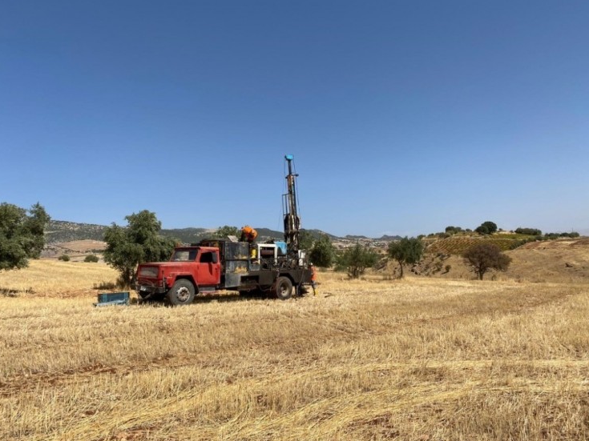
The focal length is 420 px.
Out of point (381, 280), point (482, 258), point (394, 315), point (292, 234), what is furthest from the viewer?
point (482, 258)

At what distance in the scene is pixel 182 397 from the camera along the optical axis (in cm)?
550

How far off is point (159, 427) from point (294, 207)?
686 inches

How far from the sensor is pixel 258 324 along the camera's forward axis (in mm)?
11849

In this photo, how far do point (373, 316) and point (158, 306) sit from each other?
787 centimetres

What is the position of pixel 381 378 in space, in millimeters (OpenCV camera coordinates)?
(1310, 2393, 6324)

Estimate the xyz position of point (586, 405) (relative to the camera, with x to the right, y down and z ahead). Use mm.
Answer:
(3571, 2263, 5104)

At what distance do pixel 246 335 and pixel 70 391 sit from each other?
193 inches

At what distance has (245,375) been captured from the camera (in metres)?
6.73

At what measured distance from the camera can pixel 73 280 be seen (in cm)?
2940

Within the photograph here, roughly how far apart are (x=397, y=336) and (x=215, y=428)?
6.06m

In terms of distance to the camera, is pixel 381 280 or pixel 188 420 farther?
pixel 381 280

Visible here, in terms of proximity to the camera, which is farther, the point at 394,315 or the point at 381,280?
the point at 381,280

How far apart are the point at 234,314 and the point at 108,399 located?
8567 millimetres

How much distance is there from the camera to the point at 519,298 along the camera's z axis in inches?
769

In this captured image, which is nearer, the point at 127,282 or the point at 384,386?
the point at 384,386

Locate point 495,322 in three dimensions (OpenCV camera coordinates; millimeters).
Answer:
(5520, 2821, 11473)

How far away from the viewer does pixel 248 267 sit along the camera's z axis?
61.2 ft

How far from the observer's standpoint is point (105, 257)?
77.9 feet

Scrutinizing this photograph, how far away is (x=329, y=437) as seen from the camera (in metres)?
4.24

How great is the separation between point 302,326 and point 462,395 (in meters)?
6.76

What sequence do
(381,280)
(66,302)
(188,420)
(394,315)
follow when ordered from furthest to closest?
1. (381,280)
2. (66,302)
3. (394,315)
4. (188,420)

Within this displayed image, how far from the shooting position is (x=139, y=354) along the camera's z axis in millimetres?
8324
